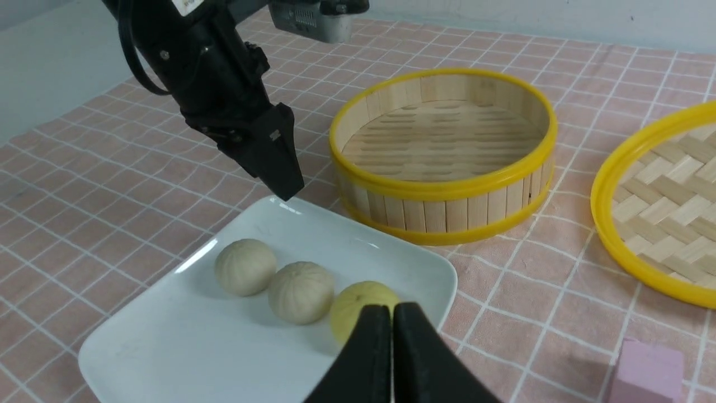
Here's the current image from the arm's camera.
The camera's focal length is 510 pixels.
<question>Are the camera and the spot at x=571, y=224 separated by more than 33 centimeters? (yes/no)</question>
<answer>Yes.</answer>
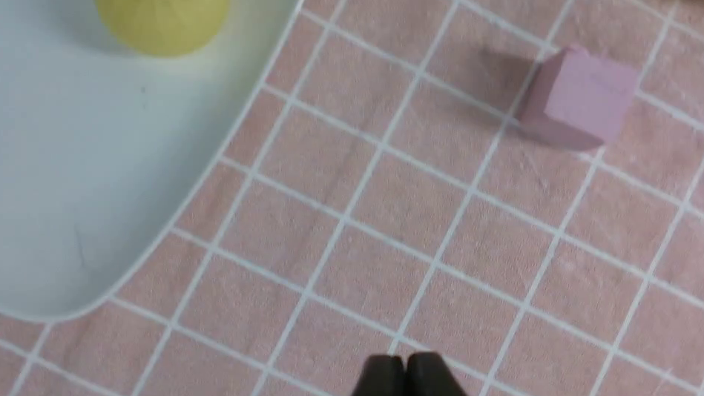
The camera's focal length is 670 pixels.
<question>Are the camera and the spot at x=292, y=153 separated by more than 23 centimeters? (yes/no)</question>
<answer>Yes.</answer>
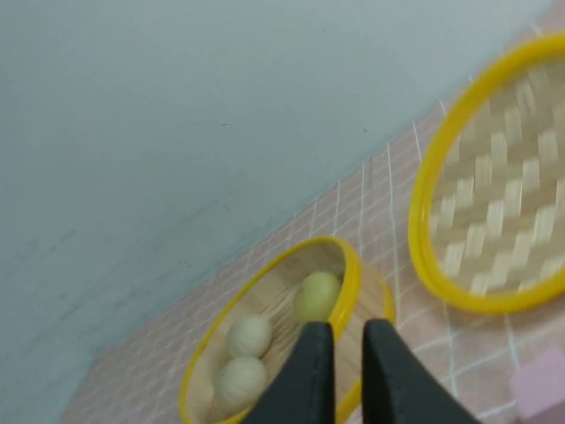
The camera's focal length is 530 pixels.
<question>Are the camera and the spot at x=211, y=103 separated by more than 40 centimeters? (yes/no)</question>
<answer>Yes.</answer>
